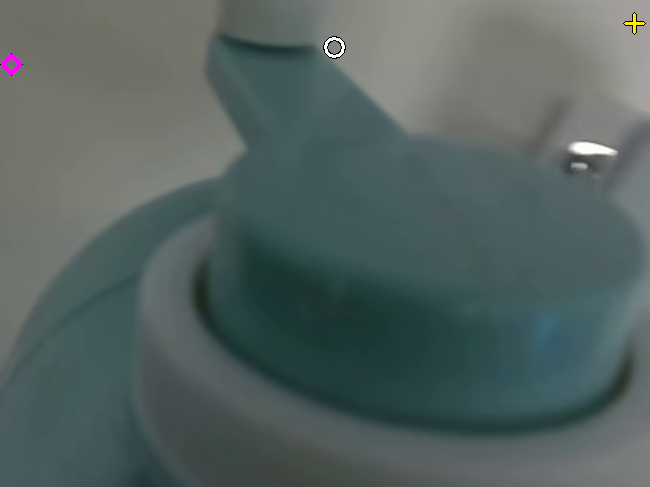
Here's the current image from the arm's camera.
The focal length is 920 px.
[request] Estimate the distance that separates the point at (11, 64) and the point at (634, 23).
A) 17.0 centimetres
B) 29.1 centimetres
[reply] A
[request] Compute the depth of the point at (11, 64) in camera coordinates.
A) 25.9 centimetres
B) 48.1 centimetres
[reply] A
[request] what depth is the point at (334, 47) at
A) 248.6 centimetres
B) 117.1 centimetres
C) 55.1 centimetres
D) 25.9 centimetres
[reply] D
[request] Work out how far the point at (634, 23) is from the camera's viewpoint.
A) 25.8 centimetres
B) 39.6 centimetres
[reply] A
